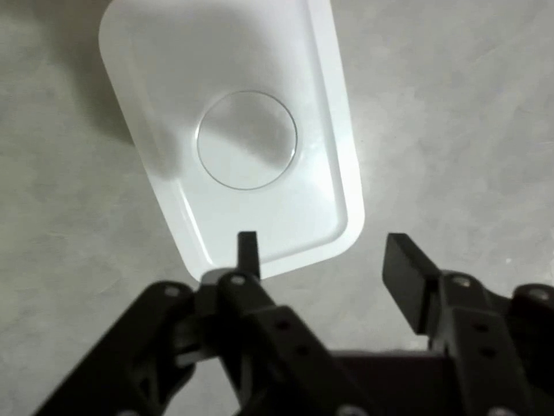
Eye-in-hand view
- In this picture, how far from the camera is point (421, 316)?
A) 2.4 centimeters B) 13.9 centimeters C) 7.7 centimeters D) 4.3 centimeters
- B) 13.9 centimeters
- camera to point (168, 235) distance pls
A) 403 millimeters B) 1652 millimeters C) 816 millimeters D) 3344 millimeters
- A) 403 millimeters
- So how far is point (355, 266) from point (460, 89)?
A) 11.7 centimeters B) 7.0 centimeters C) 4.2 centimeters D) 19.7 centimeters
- D) 19.7 centimeters
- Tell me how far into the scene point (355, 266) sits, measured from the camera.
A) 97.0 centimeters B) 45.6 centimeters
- B) 45.6 centimeters
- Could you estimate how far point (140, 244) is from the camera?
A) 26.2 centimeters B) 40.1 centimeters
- B) 40.1 centimeters
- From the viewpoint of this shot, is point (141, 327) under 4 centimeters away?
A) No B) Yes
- A) No
